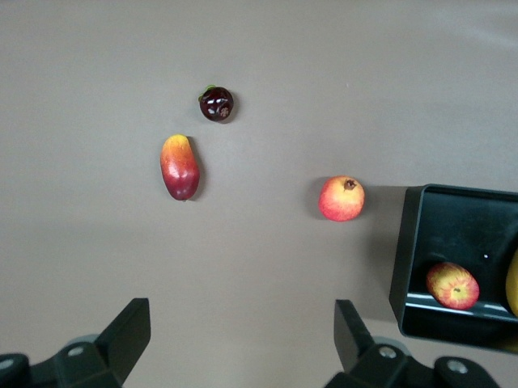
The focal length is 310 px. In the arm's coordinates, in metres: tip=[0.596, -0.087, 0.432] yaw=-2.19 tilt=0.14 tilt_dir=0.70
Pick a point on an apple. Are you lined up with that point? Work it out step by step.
Apple: at (342, 194)
Where the gripper would land: (288, 217)
Error right in the image: about 0.093 m
Error up in the image: about 0.045 m
Image right, in the arm's axes = (cos(yaw), sin(yaw)) = (cos(-2.19), sin(-2.19)) = (-0.580, -0.814)
Image up, in the arm's axes = (-sin(yaw), cos(yaw)) = (0.814, -0.580)
Move = error right * image right + error up * image up = 0.093 * (-0.580, -0.814) + 0.045 * (0.814, -0.580) = (-0.017, -0.102) m
Target = tip + move = (0.596, -0.087) + (-0.017, -0.102) = (0.579, -0.189) m
Distance to move = sqrt((-0.017)^2 + (-0.102)^2) = 0.103 m
Lined up (within 0.02 m)? 0.103 >= 0.02, so no
